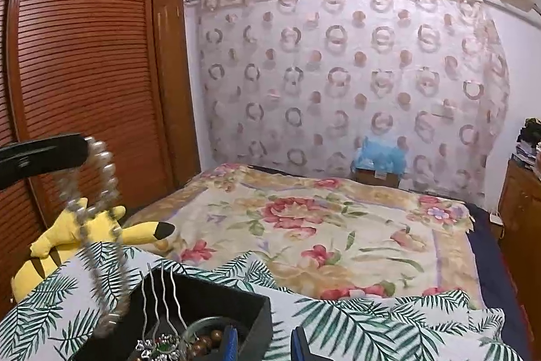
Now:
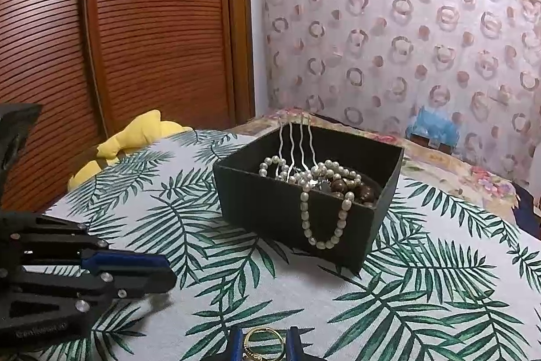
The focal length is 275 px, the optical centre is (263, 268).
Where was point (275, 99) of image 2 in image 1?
[218, 149]
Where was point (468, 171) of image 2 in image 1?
[416, 203]
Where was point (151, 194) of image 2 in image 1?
[54, 345]
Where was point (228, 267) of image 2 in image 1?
out of view
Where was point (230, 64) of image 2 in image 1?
[162, 127]
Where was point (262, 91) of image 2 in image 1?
[204, 143]
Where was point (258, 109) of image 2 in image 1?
[203, 162]
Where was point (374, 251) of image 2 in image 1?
out of view
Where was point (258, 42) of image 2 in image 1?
[197, 92]
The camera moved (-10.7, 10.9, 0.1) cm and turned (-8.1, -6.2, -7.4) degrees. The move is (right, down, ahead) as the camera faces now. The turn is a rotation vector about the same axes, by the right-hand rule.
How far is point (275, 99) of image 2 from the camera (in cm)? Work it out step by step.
In image 1: (218, 149)
Lens distortion: too large to triangulate
Depth by eye ≈ 204.6 cm
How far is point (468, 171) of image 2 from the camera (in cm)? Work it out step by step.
In image 1: (416, 203)
Lens distortion: too large to triangulate
Depth by eye ≈ 96.0 cm
